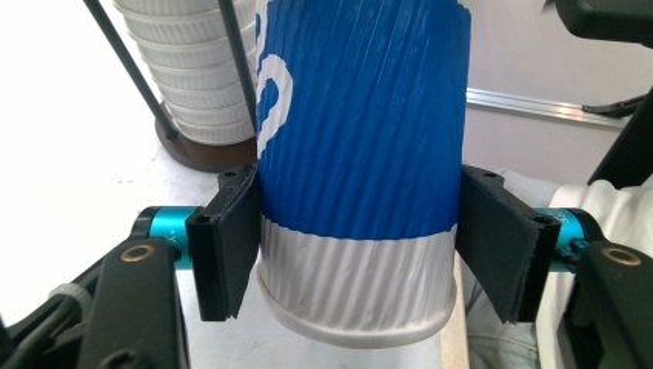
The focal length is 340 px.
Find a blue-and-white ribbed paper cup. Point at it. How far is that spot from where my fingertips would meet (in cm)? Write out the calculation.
Where the fingertips would meet: pixel (355, 206), depth ≈ 11.4 cm
Blue-and-white ribbed paper cup: pixel (358, 154), depth ≈ 6.6 cm
Forward = object depth − fingertip depth = 6.6 − 11.4 = -4.8 cm
Right of the fingertips ≈ -0.3 cm
Down from the fingertips ≈ -1.3 cm
Straight-line distance = √(forward² + right² + down²) = √((-4.8)² + (-0.3)² + (-1.3)²) = 5.0 cm
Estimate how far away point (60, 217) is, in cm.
20.8
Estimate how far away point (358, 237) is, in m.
0.07
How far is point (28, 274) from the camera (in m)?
0.19
